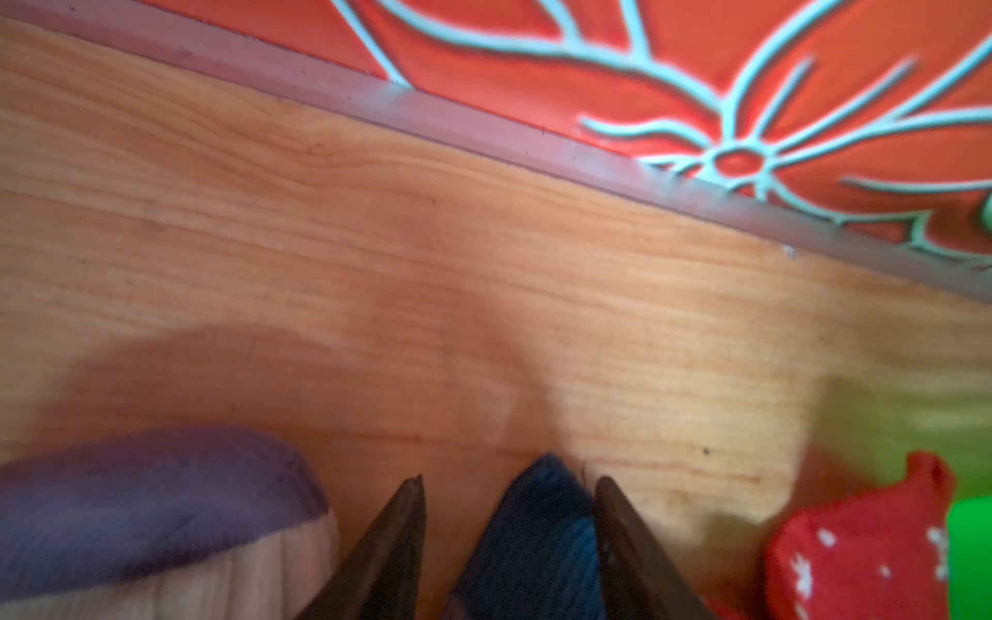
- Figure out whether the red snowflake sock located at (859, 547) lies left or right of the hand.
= right
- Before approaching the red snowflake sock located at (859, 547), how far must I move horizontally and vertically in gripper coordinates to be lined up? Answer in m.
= right 0.119; down 0.033
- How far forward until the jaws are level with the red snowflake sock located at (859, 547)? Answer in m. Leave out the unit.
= 0.006
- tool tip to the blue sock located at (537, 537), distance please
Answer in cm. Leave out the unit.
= 1.5
